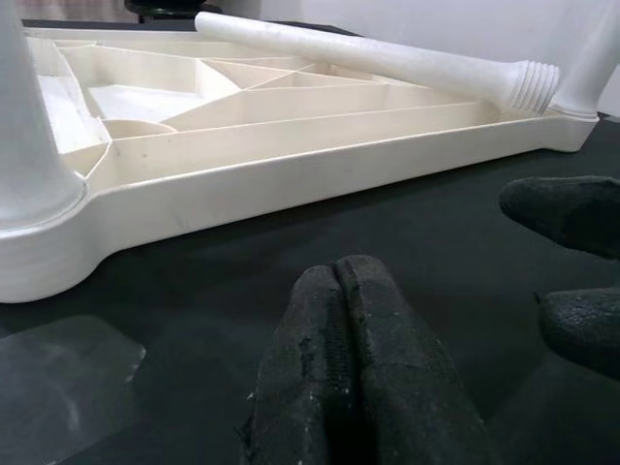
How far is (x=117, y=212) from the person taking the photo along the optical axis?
160mm

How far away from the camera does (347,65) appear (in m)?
0.408

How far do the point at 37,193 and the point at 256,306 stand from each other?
8.6cm

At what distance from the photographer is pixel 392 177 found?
0.806 ft

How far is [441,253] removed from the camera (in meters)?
0.206

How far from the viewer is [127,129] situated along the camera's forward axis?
0.682 ft

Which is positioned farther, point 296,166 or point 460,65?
point 460,65

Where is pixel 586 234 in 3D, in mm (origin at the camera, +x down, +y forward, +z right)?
(1, 143, 100)

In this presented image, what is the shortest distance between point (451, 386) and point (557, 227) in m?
0.116

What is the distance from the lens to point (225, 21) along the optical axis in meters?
0.436

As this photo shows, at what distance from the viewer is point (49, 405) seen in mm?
120

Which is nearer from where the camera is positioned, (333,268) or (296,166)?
(333,268)

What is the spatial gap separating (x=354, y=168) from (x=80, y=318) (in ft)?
0.494

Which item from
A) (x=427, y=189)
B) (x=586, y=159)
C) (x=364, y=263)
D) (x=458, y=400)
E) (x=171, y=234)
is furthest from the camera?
(x=586, y=159)

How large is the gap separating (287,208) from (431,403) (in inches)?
6.72

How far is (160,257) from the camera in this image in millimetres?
175

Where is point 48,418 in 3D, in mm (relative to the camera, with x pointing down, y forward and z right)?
(55, 116, -78)

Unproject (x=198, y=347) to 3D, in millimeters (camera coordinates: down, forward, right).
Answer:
(42, 144, -42)

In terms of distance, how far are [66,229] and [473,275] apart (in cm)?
17.7

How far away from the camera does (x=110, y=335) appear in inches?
5.57

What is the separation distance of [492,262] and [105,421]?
0.183 meters

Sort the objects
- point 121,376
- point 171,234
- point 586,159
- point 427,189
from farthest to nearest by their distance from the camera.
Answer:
point 586,159 > point 427,189 > point 171,234 > point 121,376

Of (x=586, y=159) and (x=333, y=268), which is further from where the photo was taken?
(x=586, y=159)
